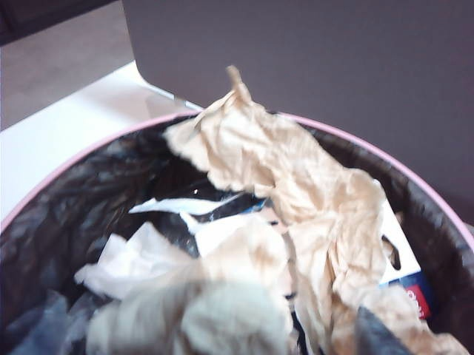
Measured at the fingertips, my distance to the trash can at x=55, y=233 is 131 millimetres.
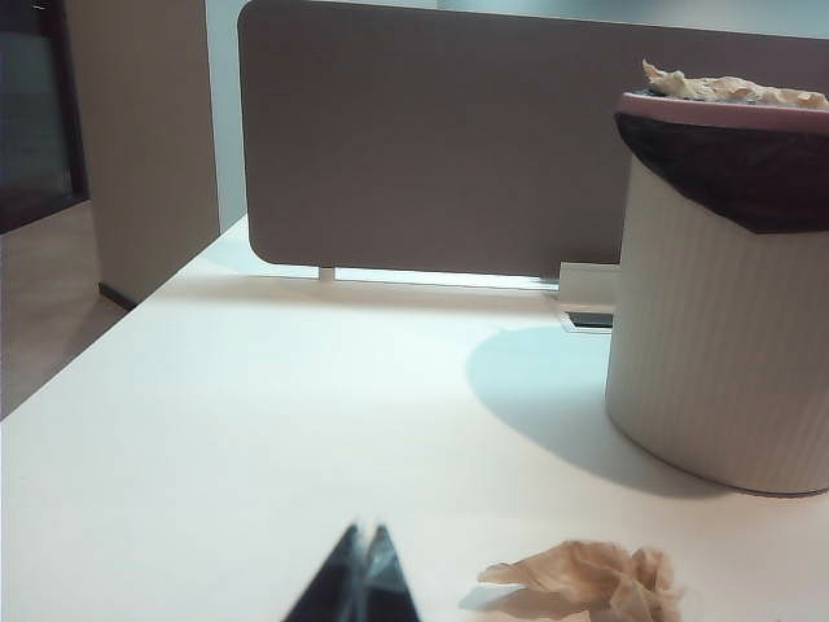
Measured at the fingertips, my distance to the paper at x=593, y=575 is 258 millimetres.
